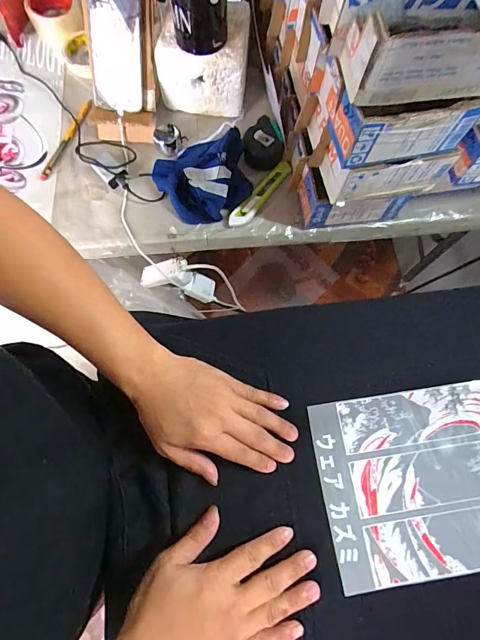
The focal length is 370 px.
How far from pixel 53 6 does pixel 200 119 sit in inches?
15.51

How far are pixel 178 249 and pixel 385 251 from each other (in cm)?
112.5

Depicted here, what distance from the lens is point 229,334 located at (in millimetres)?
423

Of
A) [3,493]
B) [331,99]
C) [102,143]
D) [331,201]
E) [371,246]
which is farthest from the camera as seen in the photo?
[371,246]

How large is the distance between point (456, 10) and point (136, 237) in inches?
19.24

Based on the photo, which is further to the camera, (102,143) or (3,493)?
(102,143)

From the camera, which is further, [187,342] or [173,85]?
[173,85]

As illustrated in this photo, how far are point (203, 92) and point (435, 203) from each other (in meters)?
0.448

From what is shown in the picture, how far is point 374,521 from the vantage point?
14.39 inches

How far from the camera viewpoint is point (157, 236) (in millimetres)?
611

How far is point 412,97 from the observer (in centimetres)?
38.4

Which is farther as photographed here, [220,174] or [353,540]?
[220,174]

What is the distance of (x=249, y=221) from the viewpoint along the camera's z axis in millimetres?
612

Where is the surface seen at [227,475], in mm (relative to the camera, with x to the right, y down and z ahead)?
(-13, 159, 380)

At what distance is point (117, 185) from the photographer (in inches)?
24.78

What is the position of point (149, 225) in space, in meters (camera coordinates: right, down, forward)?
(-0.153, -0.158, 0.622)

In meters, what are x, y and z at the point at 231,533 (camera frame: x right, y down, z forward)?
(-0.008, 0.209, 0.363)

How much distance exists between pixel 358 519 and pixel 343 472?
0.045 m

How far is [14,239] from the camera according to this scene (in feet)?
0.936

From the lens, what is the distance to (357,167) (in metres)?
0.463

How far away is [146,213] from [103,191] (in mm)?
86

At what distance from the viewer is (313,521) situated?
36.3 centimetres

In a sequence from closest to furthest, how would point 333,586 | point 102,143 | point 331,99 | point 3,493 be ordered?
point 3,493, point 333,586, point 331,99, point 102,143
